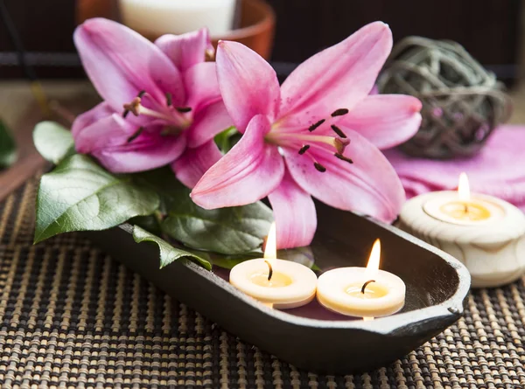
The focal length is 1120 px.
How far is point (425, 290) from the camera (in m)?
0.587
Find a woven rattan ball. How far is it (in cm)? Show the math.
Location: (444, 96)
Edges: (401, 42), (483, 143)
Size in the image = sqrt((483 - 401)^2 + (143 - 42)^2) = 130 px
Real size ≈ 9.0 cm
Depth = focal length * real size / size in the image = 1120 * 9.0 / 130 = 77.5 cm
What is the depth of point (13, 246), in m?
0.686
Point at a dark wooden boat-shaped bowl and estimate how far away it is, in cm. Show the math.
Location: (311, 320)
Edges: (88, 233), (461, 304)
Size in the image = sqrt((461 - 88)^2 + (304 - 233)^2) = 380 px
Real size ≈ 18.9 cm
Depth = focal length * real size / size in the image = 1120 * 18.9 / 380 = 55.7 cm
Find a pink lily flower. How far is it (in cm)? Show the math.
Location: (311, 135)
Edges: (197, 204), (412, 97)
Size in the image = sqrt((412 - 197)^2 + (204 - 97)^2) = 240 px
Real size ≈ 13.4 cm
Depth = focal length * real size / size in the image = 1120 * 13.4 / 240 = 62.5 cm
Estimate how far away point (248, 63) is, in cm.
59.6
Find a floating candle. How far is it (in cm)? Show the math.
Location: (362, 289)
Edges: (318, 289), (405, 289)
Size in the image = 405 - 318 = 87 px
Real size ≈ 4.4 cm
Depth = focal length * real size / size in the image = 1120 * 4.4 / 87 = 56.6 cm
